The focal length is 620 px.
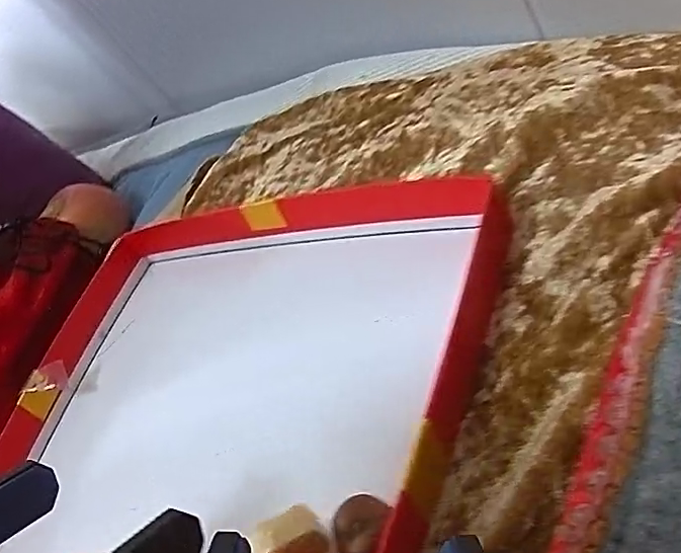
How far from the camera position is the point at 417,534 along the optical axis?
0.187 meters

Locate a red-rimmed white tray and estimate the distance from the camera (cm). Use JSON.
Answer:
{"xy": [473, 290], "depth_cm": 22.7}

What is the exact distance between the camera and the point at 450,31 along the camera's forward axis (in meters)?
0.390

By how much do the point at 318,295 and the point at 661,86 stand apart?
19.7 centimetres

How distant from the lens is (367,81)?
0.412m

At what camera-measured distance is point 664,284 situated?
0.191 meters

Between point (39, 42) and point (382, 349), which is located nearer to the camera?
point (382, 349)

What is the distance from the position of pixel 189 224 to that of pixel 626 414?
0.908ft

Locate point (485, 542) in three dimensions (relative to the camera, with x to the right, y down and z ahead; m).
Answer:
(0.046, 0.081, 0.177)

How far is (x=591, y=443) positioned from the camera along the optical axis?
0.176 metres

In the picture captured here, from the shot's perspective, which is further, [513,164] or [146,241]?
[146,241]

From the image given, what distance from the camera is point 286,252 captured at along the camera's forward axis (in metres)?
0.338

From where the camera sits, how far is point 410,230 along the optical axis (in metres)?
0.296

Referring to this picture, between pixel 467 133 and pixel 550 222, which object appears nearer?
pixel 550 222

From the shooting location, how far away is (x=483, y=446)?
0.206m

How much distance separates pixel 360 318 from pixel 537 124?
12.7 centimetres

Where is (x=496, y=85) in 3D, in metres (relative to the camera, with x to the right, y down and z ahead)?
(0.086, -0.109, 0.331)

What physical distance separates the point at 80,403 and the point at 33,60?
0.492 meters
